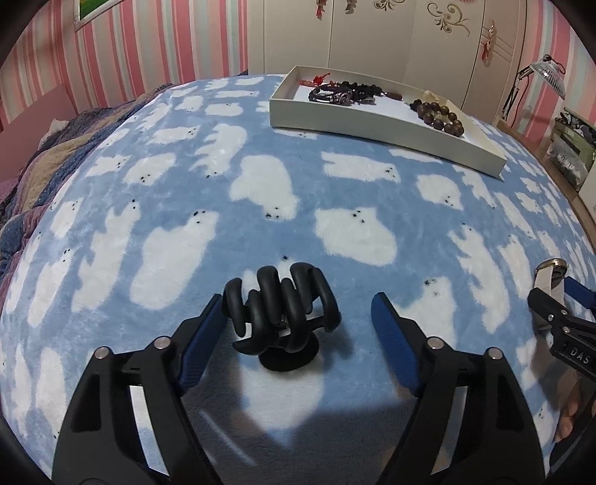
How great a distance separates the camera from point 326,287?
85 millimetres

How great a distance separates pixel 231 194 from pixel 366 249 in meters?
0.108

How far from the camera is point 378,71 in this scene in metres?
0.883

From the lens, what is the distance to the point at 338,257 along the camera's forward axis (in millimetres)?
142

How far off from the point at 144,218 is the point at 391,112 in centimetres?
36.1

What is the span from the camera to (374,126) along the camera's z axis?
224 mm

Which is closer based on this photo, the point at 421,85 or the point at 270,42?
the point at 270,42

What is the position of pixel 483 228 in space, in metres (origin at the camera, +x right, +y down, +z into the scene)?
(0.178, -0.009, 0.168)

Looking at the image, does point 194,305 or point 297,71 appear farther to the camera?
point 297,71

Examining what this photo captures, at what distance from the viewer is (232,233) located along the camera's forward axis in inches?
5.88

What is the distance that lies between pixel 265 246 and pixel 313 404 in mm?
97

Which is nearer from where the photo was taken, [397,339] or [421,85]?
[397,339]

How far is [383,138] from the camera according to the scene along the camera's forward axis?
234 millimetres

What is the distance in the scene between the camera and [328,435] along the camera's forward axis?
79 millimetres

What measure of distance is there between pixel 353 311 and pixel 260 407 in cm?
7.2

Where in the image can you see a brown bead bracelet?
(440, 112)

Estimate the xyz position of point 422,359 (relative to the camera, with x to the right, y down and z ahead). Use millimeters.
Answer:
(43, 42, 63)

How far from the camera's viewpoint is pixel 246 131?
0.768 ft
